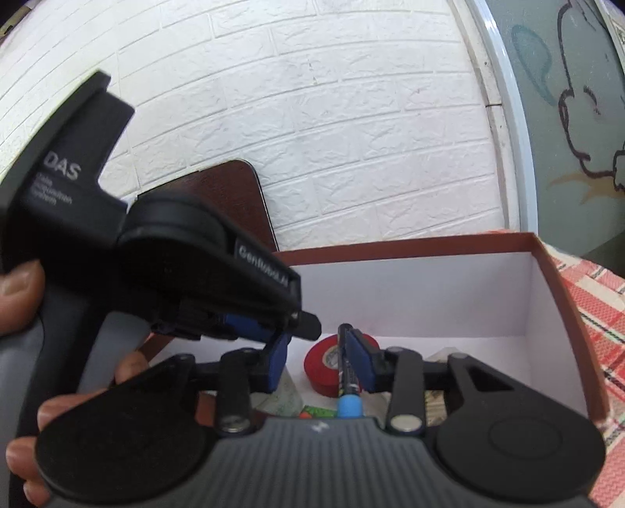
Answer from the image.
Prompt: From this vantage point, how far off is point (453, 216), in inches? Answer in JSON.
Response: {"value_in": 20.4}

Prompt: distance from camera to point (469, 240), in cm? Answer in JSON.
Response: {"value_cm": 21.3}

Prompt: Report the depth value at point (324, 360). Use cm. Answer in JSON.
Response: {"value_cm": 25.7}

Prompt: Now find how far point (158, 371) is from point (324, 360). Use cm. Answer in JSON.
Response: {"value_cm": 19.6}

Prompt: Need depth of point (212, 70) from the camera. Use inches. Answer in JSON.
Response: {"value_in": 15.1}

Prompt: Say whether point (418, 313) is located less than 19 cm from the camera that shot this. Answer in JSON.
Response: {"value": false}

